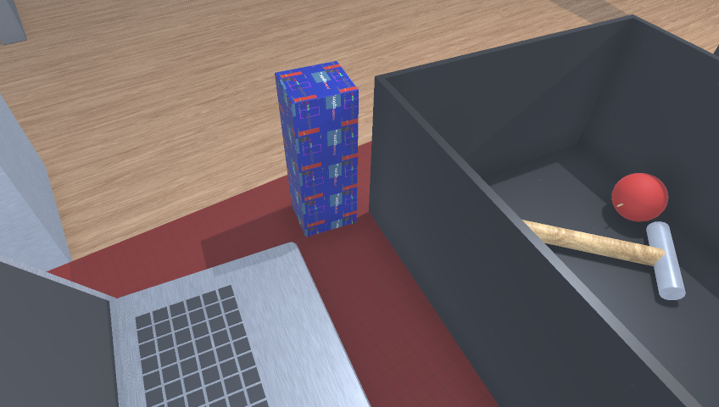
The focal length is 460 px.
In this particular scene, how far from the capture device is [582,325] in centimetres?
32.5

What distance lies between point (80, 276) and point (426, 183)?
451 millimetres

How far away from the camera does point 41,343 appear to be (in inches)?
16.67

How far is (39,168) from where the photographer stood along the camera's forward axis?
1510mm

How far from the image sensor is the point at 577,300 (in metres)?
0.322

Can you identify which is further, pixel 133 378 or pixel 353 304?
pixel 353 304

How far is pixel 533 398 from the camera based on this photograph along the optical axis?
413 millimetres

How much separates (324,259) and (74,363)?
0.961ft

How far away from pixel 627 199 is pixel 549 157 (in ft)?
0.510

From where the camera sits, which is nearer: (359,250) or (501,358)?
(501,358)

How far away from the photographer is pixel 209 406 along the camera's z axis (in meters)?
0.463

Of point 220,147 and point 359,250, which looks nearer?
point 359,250

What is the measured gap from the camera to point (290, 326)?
0.527 meters

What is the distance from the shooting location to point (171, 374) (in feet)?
1.591

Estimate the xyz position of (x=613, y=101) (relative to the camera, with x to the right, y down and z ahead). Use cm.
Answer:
(38.3, -15.4, 69.7)

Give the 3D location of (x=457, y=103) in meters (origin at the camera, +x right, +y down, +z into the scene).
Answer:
(0.125, -0.128, 0.588)

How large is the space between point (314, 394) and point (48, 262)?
44.82 inches
